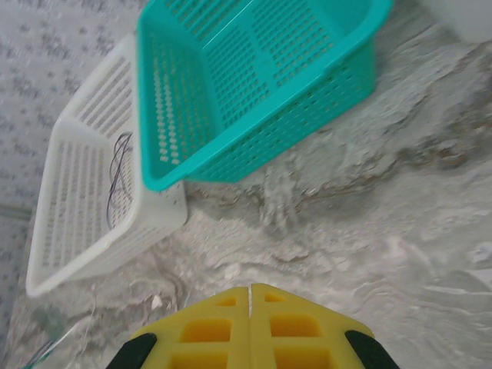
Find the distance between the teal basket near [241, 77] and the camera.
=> The depth of the teal basket is 425 millimeters.
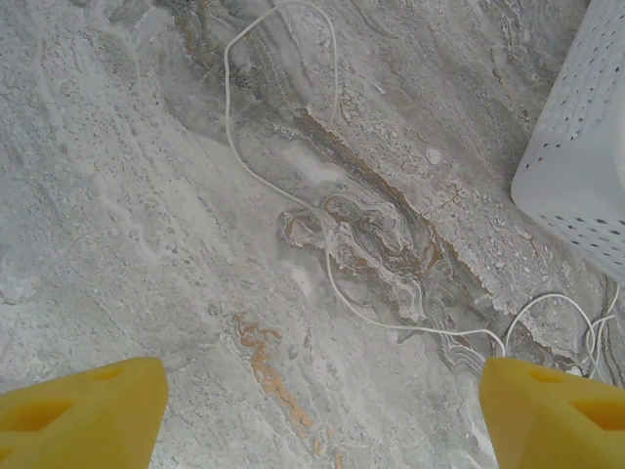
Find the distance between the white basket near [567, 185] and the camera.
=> The depth of the white basket is 195 millimeters.
